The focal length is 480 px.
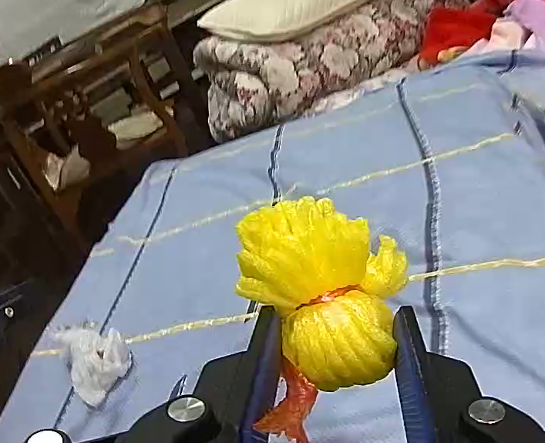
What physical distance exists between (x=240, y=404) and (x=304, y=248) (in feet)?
0.171

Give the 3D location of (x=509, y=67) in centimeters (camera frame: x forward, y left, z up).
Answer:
(53.9, -30.3, 20.0)

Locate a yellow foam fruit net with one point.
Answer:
(329, 294)

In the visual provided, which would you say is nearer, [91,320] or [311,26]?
[91,320]

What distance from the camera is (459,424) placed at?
2.85 inches

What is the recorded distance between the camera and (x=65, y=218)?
48.30 inches

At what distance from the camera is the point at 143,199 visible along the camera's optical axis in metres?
0.626

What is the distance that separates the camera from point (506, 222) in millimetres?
297

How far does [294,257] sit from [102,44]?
173.4 centimetres

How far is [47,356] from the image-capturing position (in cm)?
42.1

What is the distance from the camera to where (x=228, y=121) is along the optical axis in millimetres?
1336

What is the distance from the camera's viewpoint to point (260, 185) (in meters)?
0.509

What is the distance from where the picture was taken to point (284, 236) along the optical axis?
0.422ft

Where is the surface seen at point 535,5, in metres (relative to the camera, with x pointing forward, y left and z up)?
(0.652, -0.434, 0.367)

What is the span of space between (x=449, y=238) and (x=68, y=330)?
1.177ft

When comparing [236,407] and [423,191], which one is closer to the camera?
[236,407]

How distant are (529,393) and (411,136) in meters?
0.307
